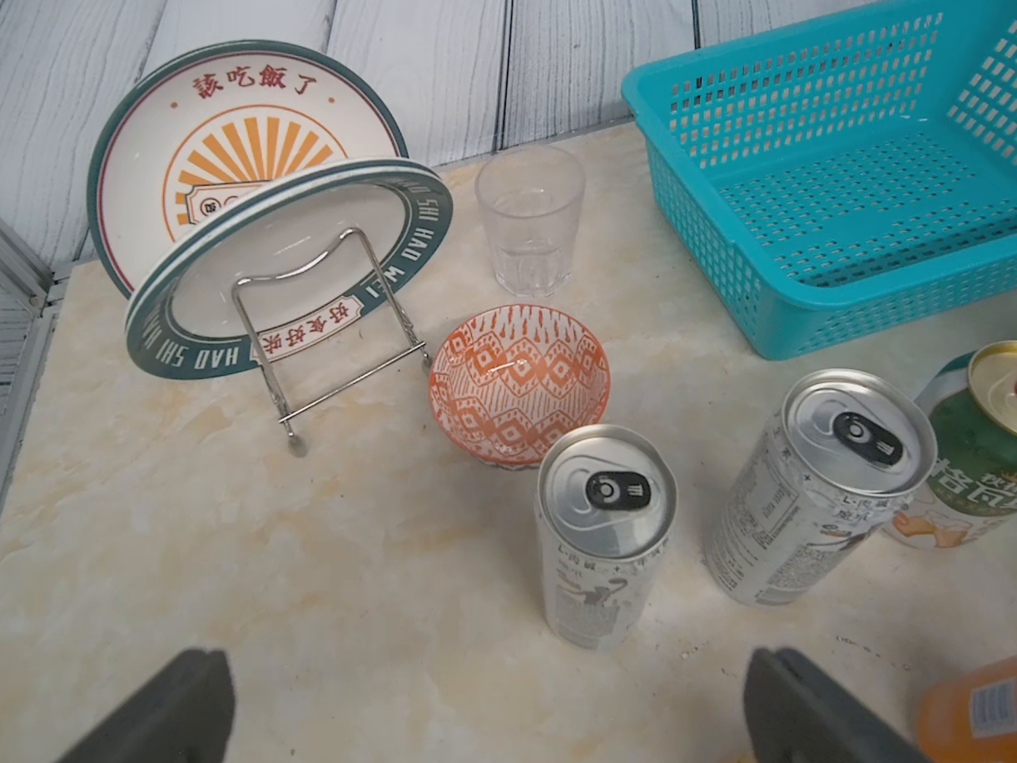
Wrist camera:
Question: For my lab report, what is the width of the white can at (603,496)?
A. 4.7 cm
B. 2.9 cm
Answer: A

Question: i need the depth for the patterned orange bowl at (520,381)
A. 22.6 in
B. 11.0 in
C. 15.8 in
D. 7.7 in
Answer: C

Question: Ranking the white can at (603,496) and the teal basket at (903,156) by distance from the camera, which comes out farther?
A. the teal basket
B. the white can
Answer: A

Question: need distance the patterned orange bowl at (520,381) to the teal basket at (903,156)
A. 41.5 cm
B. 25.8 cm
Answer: A

